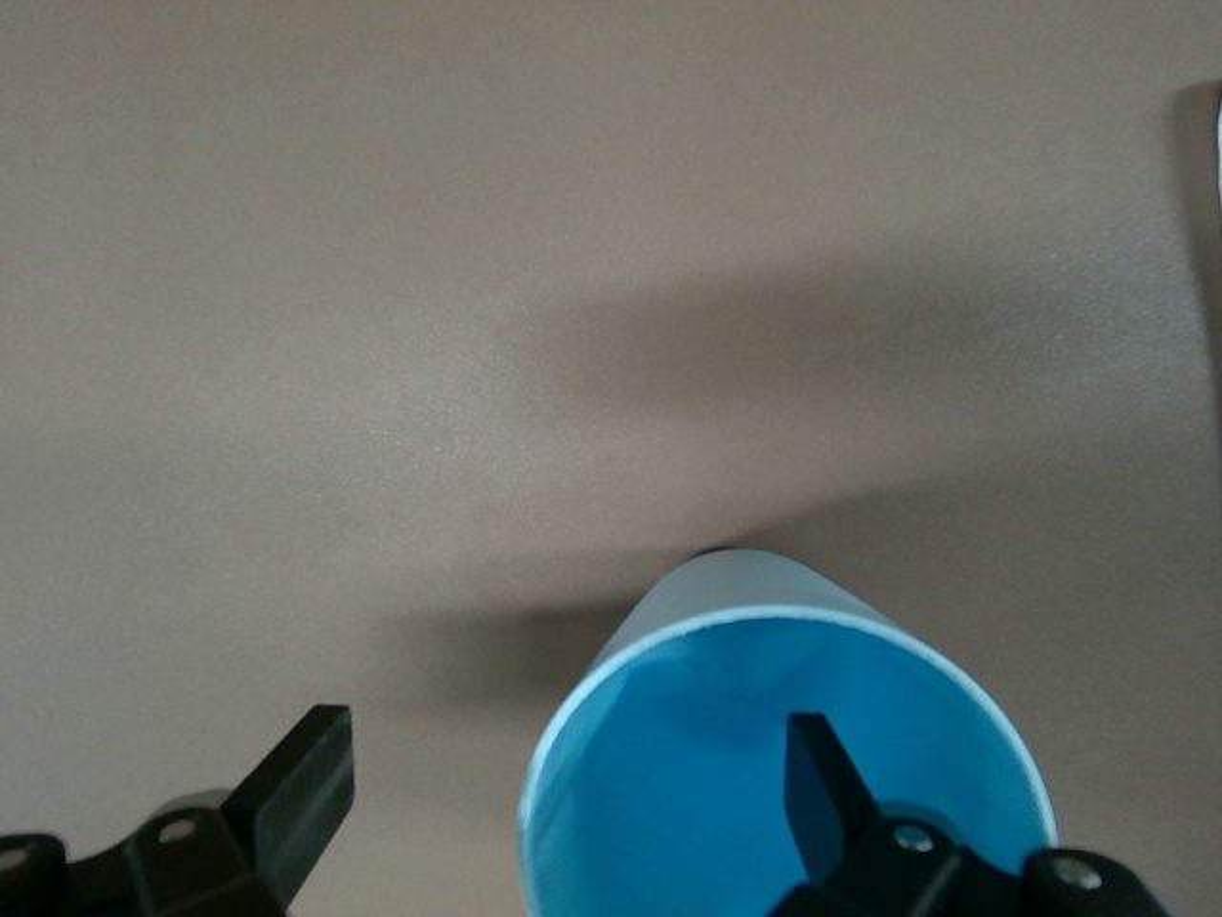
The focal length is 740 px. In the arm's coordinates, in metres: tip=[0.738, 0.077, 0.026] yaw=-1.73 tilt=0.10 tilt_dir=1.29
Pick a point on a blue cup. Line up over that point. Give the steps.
Blue cup: at (652, 816)
Going straight down, the gripper lands at: (570, 746)
Gap right in the picture ≈ 0.018 m
Gap up in the picture ≈ -0.013 m
Picture right, in the arm's axes = (cos(yaw), sin(yaw)) = (cos(-1.73), sin(-1.73)) = (-0.159, -0.987)
Picture up, in the arm's axes = (-sin(yaw), cos(yaw)) = (0.987, -0.159)
Move = gap right × picture right + gap up × picture up = 0.018 × (-0.159, -0.987) + (-0.013) × (0.987, -0.159) = (-0.016, -0.016) m
Goal = tip + move = (0.738, 0.077) + (-0.016, -0.016) = (0.722, 0.061) m
Distance to move = √((-0.016)² + (-0.016)²) = 0.023 m
Lined up before moving (within 0.02 m)? 0.023 ≥ 0.02, so no
